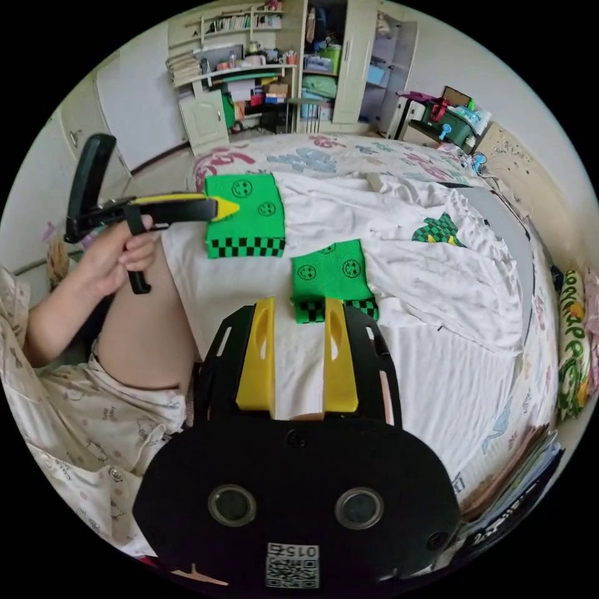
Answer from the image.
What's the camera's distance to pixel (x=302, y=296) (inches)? around 8.9 in
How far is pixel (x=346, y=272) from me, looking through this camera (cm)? around 24.3 cm
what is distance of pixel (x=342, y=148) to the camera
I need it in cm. around 46.7 cm
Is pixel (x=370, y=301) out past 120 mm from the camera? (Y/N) Y
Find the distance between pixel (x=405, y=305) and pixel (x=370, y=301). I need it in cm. around 5.5 cm
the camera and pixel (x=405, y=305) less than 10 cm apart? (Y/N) N
